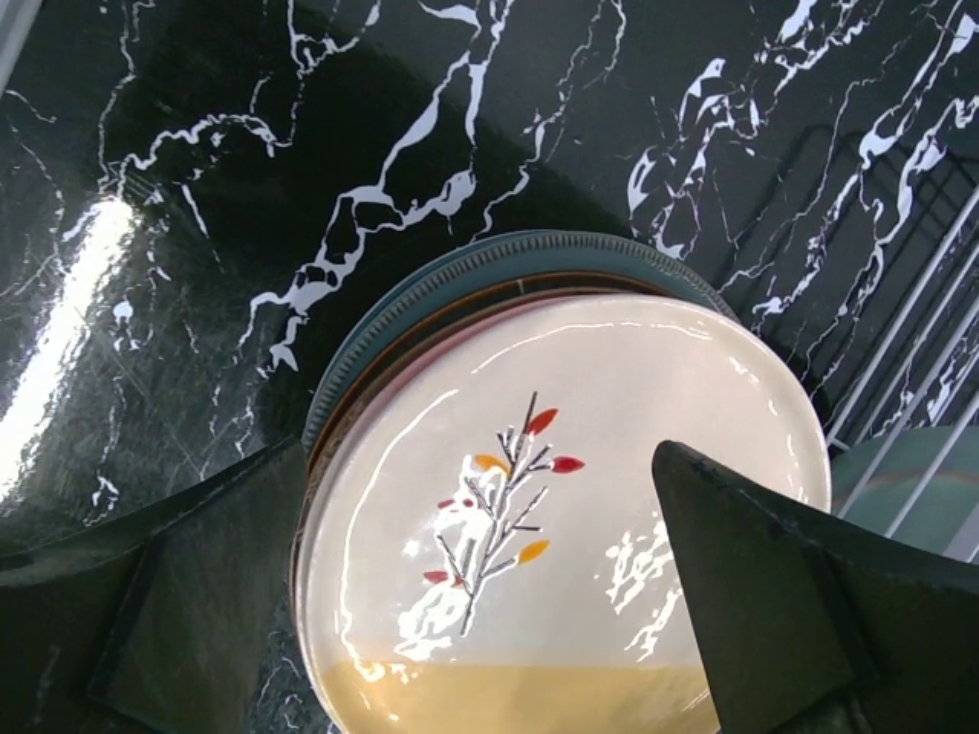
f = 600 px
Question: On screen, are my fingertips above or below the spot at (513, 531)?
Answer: In the frame, the fingertips are above the spot at (513, 531).

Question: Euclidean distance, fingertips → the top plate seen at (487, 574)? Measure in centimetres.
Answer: Estimated at 8.2 cm.

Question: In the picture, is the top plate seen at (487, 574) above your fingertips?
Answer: No.

